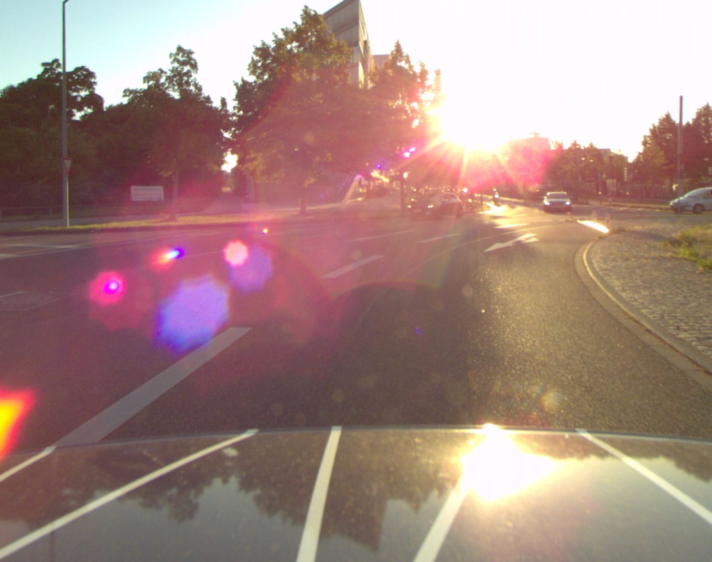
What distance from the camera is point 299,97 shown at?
2642 cm

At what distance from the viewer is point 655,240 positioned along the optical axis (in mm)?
13179

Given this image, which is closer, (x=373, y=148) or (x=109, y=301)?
(x=109, y=301)

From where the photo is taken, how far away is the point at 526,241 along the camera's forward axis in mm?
14171

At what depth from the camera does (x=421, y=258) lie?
1128 centimetres

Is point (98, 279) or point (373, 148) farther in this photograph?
point (373, 148)

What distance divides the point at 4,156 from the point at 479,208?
36265mm

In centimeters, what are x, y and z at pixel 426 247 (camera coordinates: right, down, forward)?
(190, -95, 1322)

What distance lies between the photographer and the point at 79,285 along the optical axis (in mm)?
8513

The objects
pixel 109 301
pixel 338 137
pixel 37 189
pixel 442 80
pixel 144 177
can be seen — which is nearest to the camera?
pixel 109 301

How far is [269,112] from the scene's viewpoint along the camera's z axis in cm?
2532

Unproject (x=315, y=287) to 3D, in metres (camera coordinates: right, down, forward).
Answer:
(-0.69, 0.08, 8.16)

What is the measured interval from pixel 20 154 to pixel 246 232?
22561 millimetres

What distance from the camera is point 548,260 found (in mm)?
10681

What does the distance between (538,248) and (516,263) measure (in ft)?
9.35

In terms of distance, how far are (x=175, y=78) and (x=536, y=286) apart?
66.2 feet

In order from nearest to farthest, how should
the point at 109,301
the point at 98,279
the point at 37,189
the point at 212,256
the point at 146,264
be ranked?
the point at 109,301 < the point at 98,279 < the point at 146,264 < the point at 212,256 < the point at 37,189

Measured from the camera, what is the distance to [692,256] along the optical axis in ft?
32.1

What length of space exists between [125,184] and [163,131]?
30.4m

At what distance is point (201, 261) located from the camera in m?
11.2

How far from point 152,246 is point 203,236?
326cm

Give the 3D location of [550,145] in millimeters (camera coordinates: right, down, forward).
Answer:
(24207, -16917, 58709)

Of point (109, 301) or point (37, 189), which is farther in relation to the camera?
point (37, 189)
